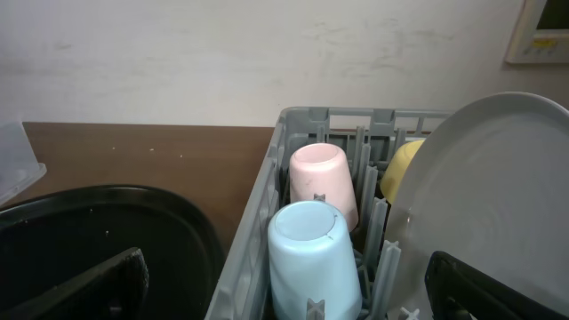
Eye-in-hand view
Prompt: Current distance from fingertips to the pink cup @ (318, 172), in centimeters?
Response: 18.5 centimeters.

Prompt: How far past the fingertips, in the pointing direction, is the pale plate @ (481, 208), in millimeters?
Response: 100 millimeters.

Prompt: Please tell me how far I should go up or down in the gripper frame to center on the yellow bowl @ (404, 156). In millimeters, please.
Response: Down by 58 millimeters.

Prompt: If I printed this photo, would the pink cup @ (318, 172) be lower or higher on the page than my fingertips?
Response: Higher.

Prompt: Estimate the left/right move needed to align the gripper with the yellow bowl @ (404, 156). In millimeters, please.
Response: Right by 133 millimeters.

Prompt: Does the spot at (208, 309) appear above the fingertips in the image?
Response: No.

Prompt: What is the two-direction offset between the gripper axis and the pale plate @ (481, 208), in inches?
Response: Right by 5.6 inches, down by 1.8 inches.

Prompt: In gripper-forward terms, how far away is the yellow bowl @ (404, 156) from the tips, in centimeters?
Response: 22.1 centimeters.

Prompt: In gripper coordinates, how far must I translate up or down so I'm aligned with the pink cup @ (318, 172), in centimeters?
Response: Down by 5.4 centimeters.

